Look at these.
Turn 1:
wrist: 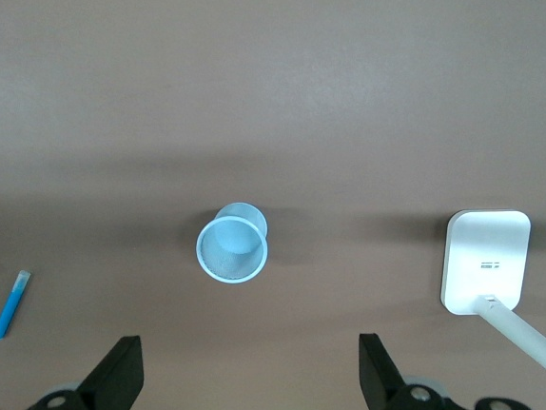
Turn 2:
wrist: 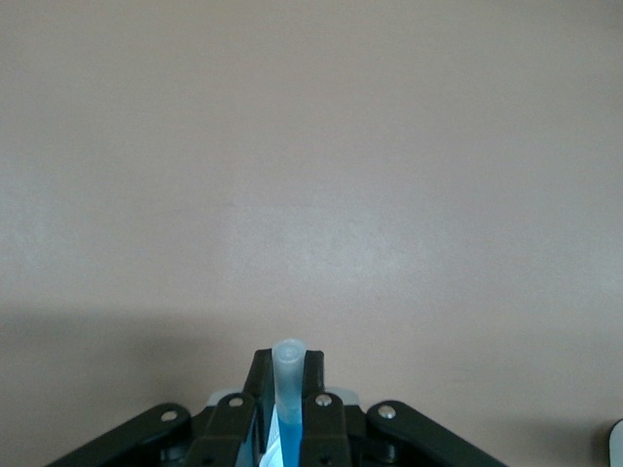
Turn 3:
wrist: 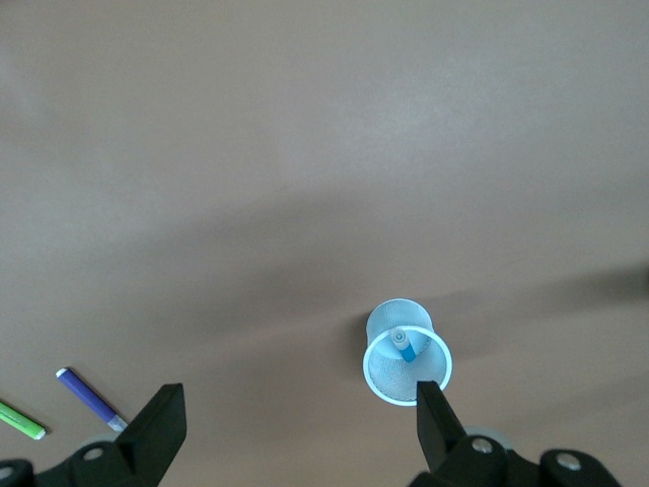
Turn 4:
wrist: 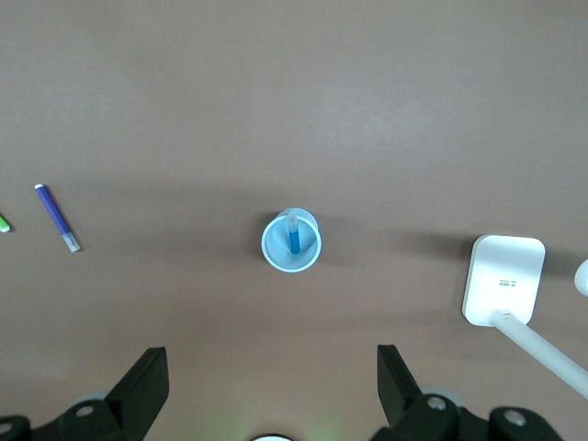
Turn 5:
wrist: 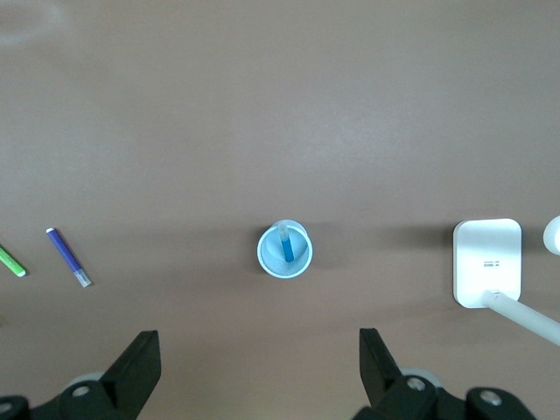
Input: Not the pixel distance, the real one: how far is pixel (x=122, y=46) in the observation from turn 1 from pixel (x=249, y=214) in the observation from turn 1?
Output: Around 28.5 cm, point to point.
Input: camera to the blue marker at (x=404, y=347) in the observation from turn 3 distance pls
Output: The depth is 48.1 cm.
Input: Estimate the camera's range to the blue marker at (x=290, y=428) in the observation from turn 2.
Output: Roughly 15.7 cm from the viewpoint.
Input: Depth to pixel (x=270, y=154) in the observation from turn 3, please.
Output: Roughly 45.8 cm.
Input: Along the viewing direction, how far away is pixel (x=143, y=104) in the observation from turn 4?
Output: The camera is 59.6 cm from pixel (x=143, y=104) in the observation from turn 4.
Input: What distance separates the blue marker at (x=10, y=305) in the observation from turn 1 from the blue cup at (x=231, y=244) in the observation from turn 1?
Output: About 36.6 cm.
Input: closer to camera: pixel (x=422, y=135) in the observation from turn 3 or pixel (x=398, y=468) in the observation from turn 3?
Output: Going with pixel (x=422, y=135) in the observation from turn 3.
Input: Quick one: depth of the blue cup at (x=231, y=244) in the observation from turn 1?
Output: Depth: 55.1 cm.
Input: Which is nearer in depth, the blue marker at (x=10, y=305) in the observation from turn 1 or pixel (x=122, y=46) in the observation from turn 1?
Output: Pixel (x=122, y=46) in the observation from turn 1.
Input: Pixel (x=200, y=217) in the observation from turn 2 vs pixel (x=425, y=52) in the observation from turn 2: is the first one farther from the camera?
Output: No.
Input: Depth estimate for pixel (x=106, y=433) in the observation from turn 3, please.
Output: Around 55.8 cm.
